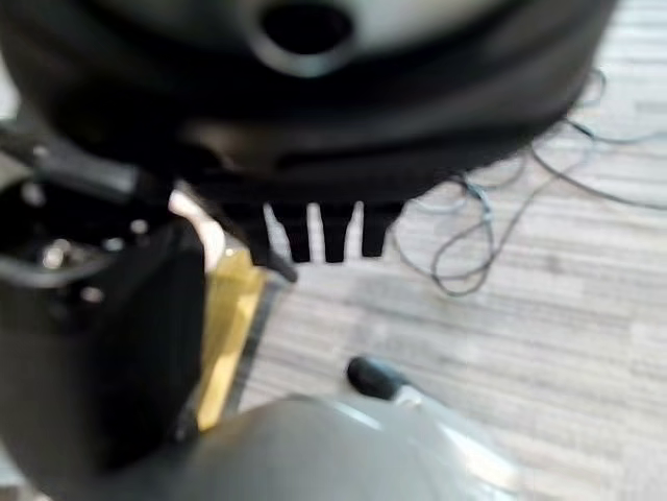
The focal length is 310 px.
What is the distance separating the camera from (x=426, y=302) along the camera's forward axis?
563 millimetres

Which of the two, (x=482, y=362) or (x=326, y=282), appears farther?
(x=326, y=282)

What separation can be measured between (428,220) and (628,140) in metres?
0.368

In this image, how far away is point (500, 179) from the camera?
23.40 inches

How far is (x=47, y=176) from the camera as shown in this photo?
0.071 metres

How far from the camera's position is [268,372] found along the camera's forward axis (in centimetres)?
59.9

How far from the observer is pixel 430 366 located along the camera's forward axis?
0.530 metres

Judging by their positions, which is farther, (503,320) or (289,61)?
(503,320)

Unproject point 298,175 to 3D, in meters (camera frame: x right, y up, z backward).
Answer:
(-0.007, 0.017, -0.065)

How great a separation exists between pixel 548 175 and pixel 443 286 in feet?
0.913

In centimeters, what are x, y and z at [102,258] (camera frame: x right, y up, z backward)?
(-5.1, 0.0, -6.9)

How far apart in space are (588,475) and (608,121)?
0.589 m

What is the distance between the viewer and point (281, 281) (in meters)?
0.652

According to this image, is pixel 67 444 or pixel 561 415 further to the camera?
pixel 561 415

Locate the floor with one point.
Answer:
[543,314]

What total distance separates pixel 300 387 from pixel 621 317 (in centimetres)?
53.1

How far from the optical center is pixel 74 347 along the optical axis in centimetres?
7.0

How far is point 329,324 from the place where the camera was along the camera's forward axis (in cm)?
59.7
